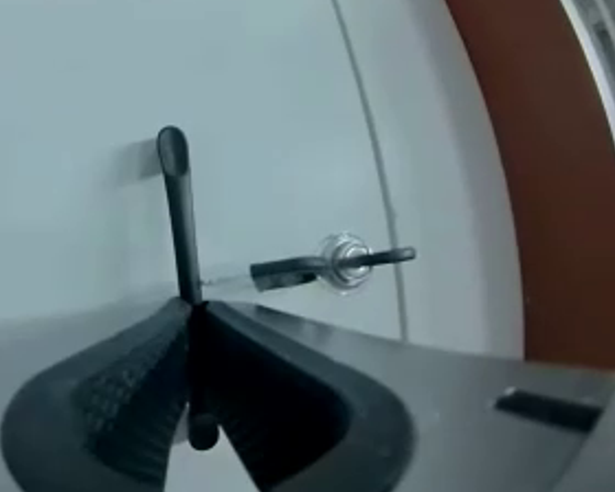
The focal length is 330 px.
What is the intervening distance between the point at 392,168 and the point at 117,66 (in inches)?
4.95

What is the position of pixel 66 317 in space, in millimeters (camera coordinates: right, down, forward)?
(-82, 31, 101)

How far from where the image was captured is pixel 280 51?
0.129 m

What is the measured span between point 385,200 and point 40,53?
16.1 cm

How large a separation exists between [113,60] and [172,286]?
0.094 m

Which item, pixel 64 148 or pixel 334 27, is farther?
pixel 334 27

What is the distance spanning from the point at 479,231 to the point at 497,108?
2.56 inches

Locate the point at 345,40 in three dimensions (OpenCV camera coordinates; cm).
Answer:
(2.4, -9.5, 14.4)

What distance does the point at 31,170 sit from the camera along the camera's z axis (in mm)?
92

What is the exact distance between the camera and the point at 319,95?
13.6 cm

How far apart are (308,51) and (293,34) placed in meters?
0.011

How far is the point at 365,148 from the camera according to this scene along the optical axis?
14.5cm

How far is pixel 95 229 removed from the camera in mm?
104

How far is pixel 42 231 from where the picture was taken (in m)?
0.096

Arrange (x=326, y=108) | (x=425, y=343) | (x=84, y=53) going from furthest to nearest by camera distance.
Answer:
(x=425, y=343), (x=326, y=108), (x=84, y=53)

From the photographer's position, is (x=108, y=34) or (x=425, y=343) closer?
(x=108, y=34)

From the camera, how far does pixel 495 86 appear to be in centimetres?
16.7

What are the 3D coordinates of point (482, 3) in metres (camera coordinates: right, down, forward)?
(0.105, -0.119, 0.152)

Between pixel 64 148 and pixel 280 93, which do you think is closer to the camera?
pixel 64 148

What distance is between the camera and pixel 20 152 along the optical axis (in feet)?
0.294

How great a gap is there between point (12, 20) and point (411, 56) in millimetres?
196

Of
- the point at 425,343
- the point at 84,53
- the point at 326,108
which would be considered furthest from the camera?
the point at 425,343

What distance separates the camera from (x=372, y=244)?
14.7 cm
